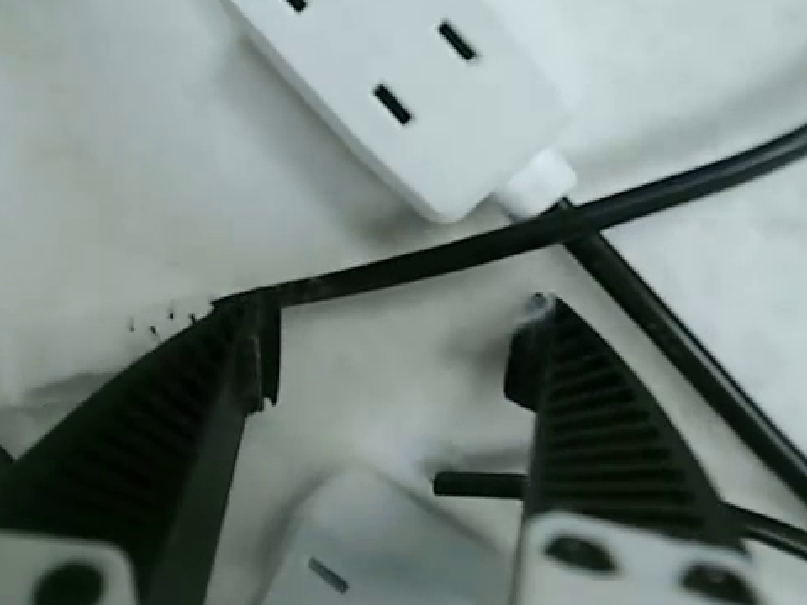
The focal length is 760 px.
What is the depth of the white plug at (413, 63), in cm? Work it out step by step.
Real size: about 2.8 cm
Opposite edges: (340, 133), (481, 0)
Size in pixels = sqrt((481 - 340)^2 + (133 - 0)^2) = 194 px
Depth = focal length * real size / size in pixels = 760 * 2.8 / 194 = 11.0 cm
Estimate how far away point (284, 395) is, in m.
0.135
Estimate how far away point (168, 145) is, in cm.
13.5
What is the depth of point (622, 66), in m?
0.116
